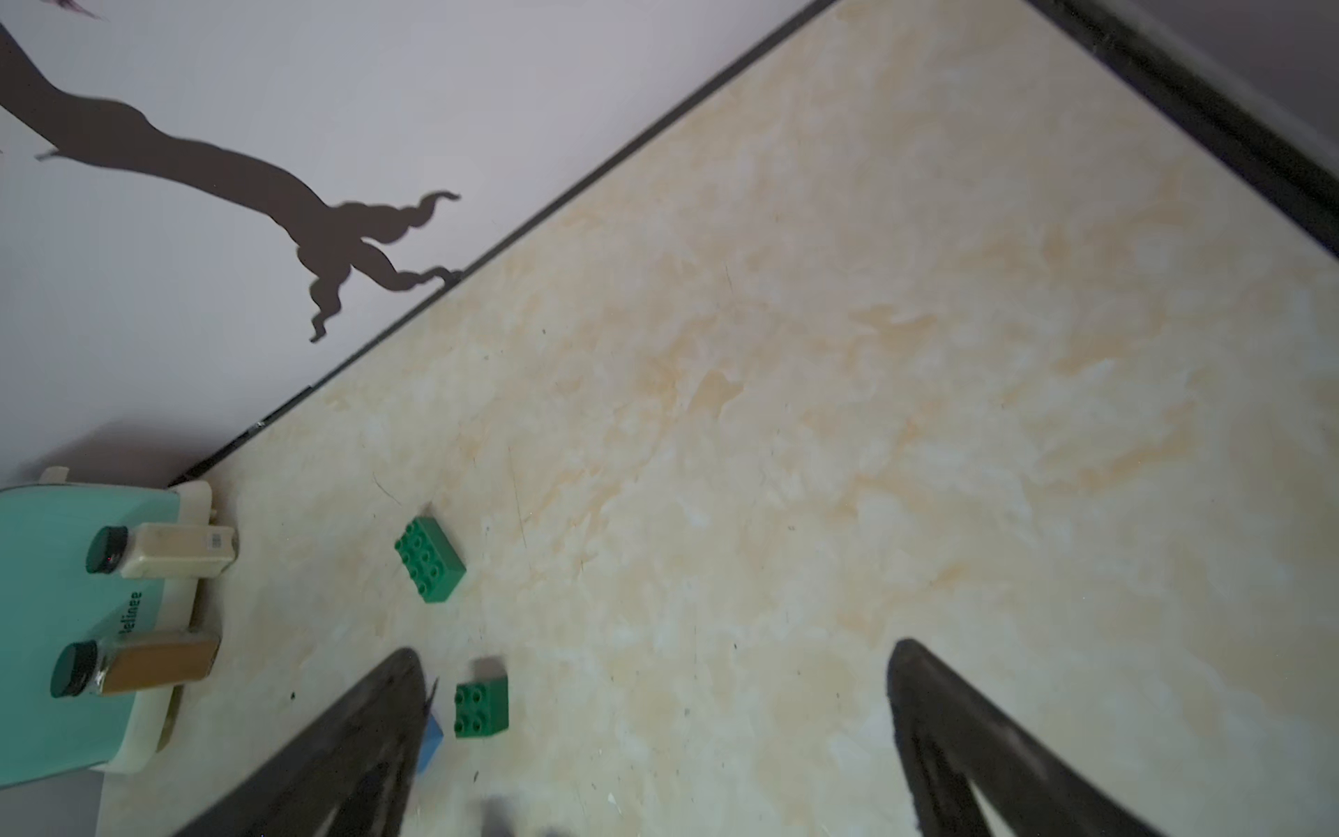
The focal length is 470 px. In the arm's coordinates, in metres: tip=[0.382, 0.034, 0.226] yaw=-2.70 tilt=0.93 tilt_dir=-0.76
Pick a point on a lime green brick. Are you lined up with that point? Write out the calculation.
Lime green brick: pixel (429, 559)
Going straight down, the gripper lands at: (818, 631)
Offset right in the picture: about -0.295 m
Offset up in the picture: about 0.044 m
Picture right, in the arm's axes = (cos(yaw), sin(yaw)) = (cos(-2.70), sin(-2.70)) = (-0.904, -0.427)
Picture up, in the arm's axes = (-sin(yaw), cos(yaw)) = (0.427, -0.904)
Move = offset right * picture right + offset up * picture up = -0.295 * (-0.904, -0.427) + 0.044 * (0.427, -0.904) = (0.285, 0.086) m
Goal = tip + move = (0.382, 0.034) + (0.285, 0.086) = (0.667, 0.120) m
Distance to move = sqrt(0.285^2 + 0.086^2) = 0.298 m
Lined up (within 0.02 m)? 0.298 >= 0.02, so no
